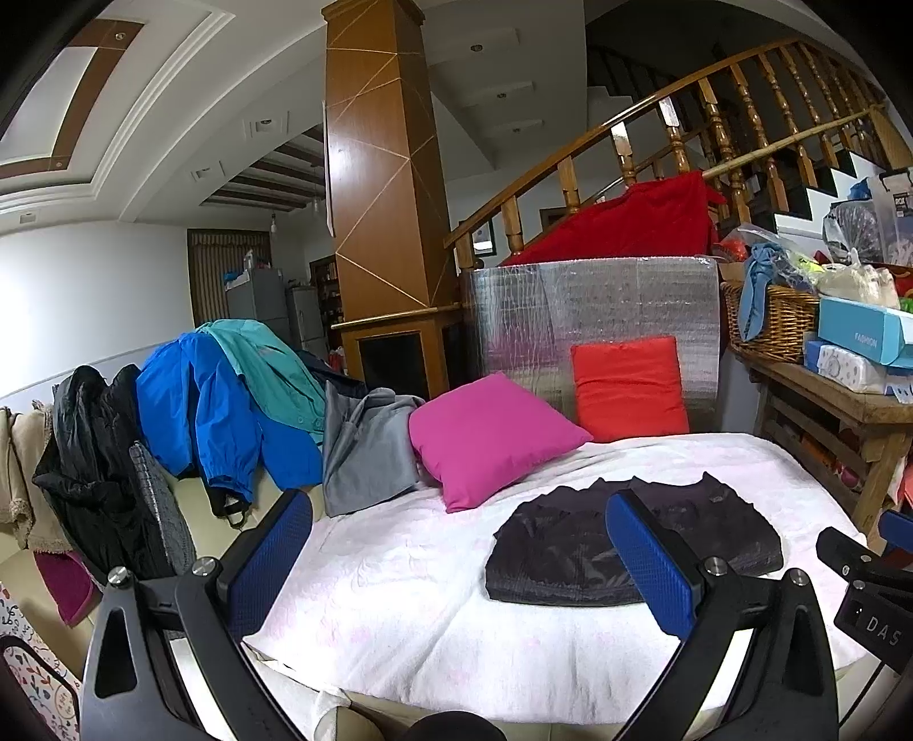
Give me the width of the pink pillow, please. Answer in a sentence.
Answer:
The width across the pink pillow works out to 0.354 meters.
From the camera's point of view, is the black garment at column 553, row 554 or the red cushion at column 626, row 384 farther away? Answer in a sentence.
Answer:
Comparing the red cushion at column 626, row 384 with the black garment at column 553, row 554, the object at greater depth is the red cushion.
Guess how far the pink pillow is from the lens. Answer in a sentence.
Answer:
The distance from the camera to the pink pillow comes out to 0.843 meters.
